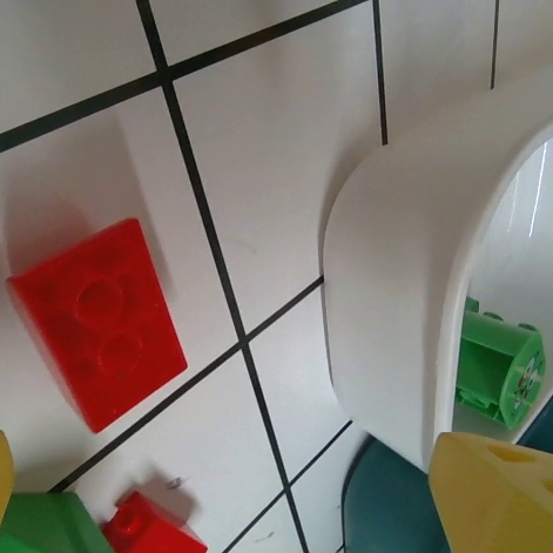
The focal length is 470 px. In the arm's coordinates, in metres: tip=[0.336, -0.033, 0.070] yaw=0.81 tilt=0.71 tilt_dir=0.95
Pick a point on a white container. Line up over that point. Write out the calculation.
White container: pixel (476, 204)
Where the gripper would land: (120, 372)
Offset right in the image ≈ 0.096 m
Offset up in the image ≈ 0.039 m
Image right, in the arm's axes = (cos(yaw), sin(yaw)) = (cos(0.81), sin(0.81)) = (0.689, 0.724)
Image up, in the arm's axes = (-sin(yaw), cos(yaw)) = (-0.724, 0.689)
Move = offset right × image right + offset up × image up = 0.096 × (0.689, 0.724) + 0.039 × (-0.724, 0.689) = (0.038, 0.096) m
New position = tip + move = (0.336, -0.033) + (0.038, 0.096) = (0.374, 0.063) m
Distance to move = √(0.038² + 0.096²) = 0.103 m
Lined up before moving (within 0.02 m)? 0.103 ≥ 0.02, so no
